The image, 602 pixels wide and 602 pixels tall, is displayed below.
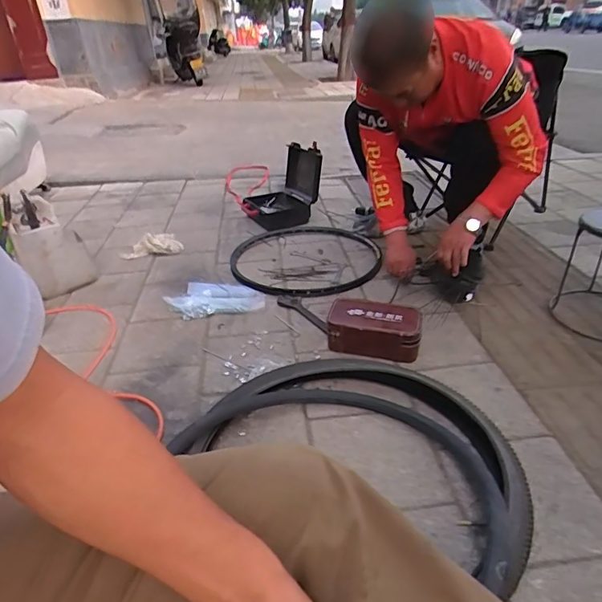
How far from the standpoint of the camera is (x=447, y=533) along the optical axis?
2.544 feet

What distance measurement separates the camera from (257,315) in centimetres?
137.8

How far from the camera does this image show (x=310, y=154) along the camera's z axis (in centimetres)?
193.2

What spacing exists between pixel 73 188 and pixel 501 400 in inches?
96.93

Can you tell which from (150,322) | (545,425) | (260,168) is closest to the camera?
(545,425)

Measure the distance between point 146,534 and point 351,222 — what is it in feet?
5.604

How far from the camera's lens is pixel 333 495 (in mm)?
464

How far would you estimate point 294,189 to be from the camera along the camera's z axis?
2073mm

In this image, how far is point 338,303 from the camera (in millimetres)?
1224

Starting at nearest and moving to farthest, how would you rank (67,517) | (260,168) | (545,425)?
(67,517) → (545,425) → (260,168)

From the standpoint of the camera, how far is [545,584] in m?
0.695

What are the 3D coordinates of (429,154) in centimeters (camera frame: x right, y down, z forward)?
(43.5, -49.8, 157.3)

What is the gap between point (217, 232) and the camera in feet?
6.395

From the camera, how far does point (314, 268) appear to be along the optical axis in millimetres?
1661

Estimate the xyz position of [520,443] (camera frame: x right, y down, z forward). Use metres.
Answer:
(0.437, 0.284, 0.920)

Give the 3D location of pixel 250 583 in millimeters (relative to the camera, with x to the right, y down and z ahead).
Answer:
(-40, 222, 364)

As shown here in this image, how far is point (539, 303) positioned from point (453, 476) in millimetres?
715

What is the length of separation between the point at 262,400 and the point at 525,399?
1.927 ft

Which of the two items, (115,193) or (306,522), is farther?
(115,193)

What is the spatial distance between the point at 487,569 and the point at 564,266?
113.2 cm

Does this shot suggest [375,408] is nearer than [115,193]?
Yes

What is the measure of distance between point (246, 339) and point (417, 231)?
0.890 m

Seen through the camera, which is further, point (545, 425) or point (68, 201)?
point (68, 201)
